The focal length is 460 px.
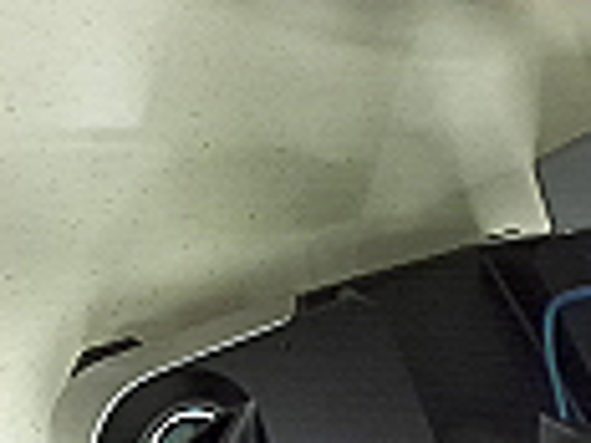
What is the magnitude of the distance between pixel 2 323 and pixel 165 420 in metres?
0.332

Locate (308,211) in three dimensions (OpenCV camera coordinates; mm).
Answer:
(20, -15, 692)

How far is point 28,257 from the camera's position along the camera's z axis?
0.535 m

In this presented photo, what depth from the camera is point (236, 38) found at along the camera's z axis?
2.420 ft

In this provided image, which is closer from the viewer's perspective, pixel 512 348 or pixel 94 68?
pixel 512 348

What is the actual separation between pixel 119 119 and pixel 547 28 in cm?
104.6

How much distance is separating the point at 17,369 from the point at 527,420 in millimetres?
512

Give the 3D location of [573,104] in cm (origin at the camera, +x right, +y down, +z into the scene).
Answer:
(65.7, -27.8, 106.4)

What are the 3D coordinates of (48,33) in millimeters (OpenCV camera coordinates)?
(-319, -244, 623)

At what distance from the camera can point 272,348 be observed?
32.6 cm

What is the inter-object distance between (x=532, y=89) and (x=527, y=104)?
56 mm

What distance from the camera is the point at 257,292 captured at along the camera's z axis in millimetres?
621

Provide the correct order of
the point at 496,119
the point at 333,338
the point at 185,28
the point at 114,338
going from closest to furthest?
1. the point at 333,338
2. the point at 114,338
3. the point at 185,28
4. the point at 496,119

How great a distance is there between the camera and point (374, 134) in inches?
31.07

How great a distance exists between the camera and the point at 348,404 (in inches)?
12.99

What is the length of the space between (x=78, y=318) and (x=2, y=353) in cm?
7.7

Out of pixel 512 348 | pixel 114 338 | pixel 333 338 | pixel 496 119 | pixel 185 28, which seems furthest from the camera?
pixel 496 119

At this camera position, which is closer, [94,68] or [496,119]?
[94,68]

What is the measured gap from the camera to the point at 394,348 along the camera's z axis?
358 mm

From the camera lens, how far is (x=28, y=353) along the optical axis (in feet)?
1.666

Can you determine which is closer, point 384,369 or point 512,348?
point 384,369

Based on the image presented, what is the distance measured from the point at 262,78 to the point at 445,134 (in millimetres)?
362

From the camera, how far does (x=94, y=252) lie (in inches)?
22.10
